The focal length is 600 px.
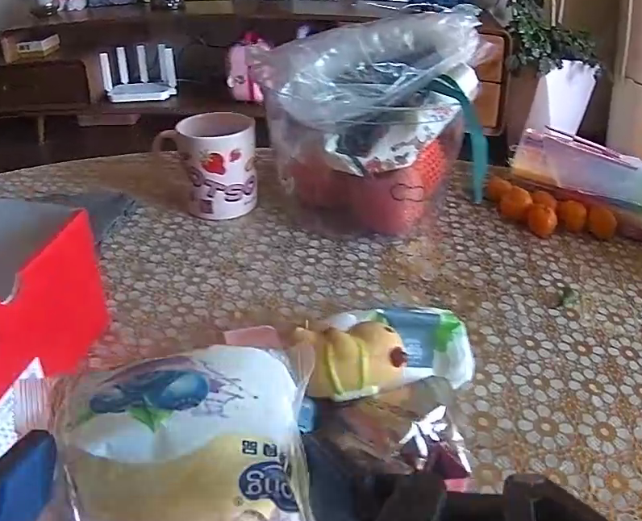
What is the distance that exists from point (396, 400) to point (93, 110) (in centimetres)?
188.0

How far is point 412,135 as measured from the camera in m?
0.56

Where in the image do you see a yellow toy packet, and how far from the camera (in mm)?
(369, 352), 367 mm

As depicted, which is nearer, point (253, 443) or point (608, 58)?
point (253, 443)

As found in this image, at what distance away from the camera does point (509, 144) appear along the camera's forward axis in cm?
182.2

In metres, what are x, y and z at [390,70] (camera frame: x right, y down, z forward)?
(0.072, -0.181, 0.558)

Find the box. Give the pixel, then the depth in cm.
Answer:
(31, 306), 35.7 cm

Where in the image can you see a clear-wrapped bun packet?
(184, 452)

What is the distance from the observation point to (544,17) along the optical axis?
1.73 m

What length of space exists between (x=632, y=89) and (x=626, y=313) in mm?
1422

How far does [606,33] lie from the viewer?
171.6cm

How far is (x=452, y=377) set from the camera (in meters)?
0.42

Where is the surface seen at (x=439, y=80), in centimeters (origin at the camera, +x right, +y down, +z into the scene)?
(12.0, -17.2, 55.9)

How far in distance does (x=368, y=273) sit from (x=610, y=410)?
246 mm

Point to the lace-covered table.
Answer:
[596, 396]

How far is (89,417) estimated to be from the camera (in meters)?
0.13

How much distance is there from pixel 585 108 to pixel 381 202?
63.44 inches

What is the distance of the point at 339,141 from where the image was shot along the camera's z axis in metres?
0.58

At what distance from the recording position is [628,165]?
0.67 metres

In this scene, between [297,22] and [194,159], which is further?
[297,22]

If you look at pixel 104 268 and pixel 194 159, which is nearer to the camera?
pixel 104 268
